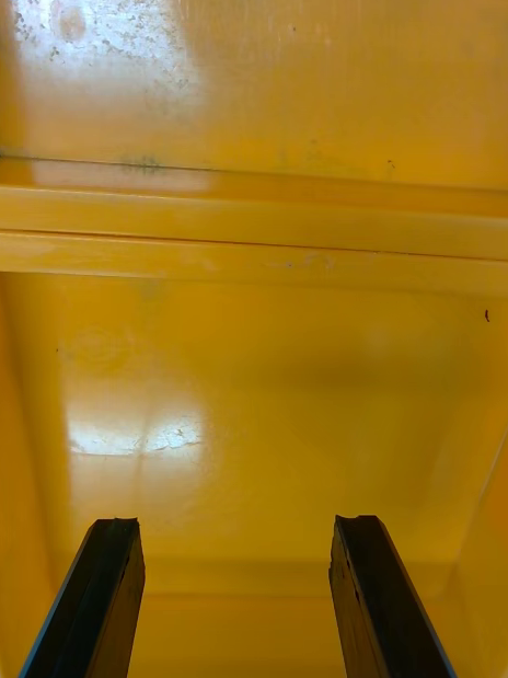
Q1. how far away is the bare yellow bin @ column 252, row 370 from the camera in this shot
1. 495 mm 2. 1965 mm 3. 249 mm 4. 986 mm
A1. 3. 249 mm

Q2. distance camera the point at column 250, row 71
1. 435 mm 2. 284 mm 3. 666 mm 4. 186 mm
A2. 4. 186 mm

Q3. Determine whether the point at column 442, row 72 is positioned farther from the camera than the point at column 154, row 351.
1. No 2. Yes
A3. 1. No

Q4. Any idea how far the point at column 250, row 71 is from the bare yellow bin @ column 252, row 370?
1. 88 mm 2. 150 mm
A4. 2. 150 mm

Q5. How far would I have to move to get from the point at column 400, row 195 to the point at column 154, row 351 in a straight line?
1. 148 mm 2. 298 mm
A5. 1. 148 mm

